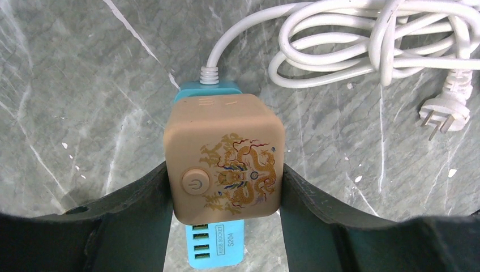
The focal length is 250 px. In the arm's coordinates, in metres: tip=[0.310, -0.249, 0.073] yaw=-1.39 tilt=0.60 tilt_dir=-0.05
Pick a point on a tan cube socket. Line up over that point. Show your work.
Tan cube socket: pixel (224, 136)
Going straight down, the gripper lands at: (229, 166)
Offset right in the picture ≈ -0.006 m
Offset up in the picture ≈ 0.029 m
Picture right, in the arm's axes = (cos(yaw), sin(yaw)) = (cos(-1.39), sin(-1.39)) = (0.180, -0.984)
Picture up, in the arm's axes = (-sin(yaw), cos(yaw)) = (0.984, 0.180)
Move = offset right × picture right + offset up × picture up = -0.006 × (0.180, -0.984) + 0.029 × (0.984, 0.180) = (0.027, 0.011) m
Target = tip + move = (0.310, -0.249) + (0.027, 0.011) = (0.337, -0.238) m
Distance to move = √(0.027² + 0.011²) = 0.029 m
Lined up before moving (within 0.02 m)? 0.029 ≥ 0.02, so no
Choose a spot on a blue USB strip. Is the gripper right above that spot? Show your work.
Blue USB strip: pixel (214, 239)
Going straight down, the gripper lands at: (229, 166)
Offset right in the picture ≈ -0.010 m
Offset up in the picture ≈ -0.083 m
Picture right, in the arm's axes = (cos(yaw), sin(yaw)) = (cos(-1.39), sin(-1.39)) = (0.180, -0.984)
Picture up, in the arm's axes = (-sin(yaw), cos(yaw)) = (0.984, 0.180)
Move = offset right × picture right + offset up × picture up = -0.010 × (0.180, -0.984) + (-0.083) × (0.984, 0.180) = (-0.083, -0.005) m
Target = tip + move = (0.310, -0.249) + (-0.083, -0.005) = (0.227, -0.254) m
Distance to move = √((-0.083)² + (-0.005)²) = 0.083 m
Lined up (within 0.02 m)? 0.083 ≥ 0.02, so no
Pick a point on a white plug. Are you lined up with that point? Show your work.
White plug: pixel (444, 113)
Going straight down, the gripper lands at: (229, 166)
Offset right in the picture ≈ 0.200 m
Offset up in the picture ≈ 0.017 m
Picture right, in the arm's axes = (cos(yaw), sin(yaw)) = (cos(-1.39), sin(-1.39)) = (0.180, -0.984)
Picture up, in the arm's axes = (-sin(yaw), cos(yaw)) = (0.984, 0.180)
Move = offset right × picture right + offset up × picture up = 0.200 × (0.180, -0.984) + 0.017 × (0.984, 0.180) = (0.053, -0.194) m
Target = tip + move = (0.310, -0.249) + (0.053, -0.194) = (0.363, -0.443) m
Distance to move = √(0.053² + (-0.194)²) = 0.201 m
Lined up (within 0.02 m)? 0.201 ≥ 0.02, so no
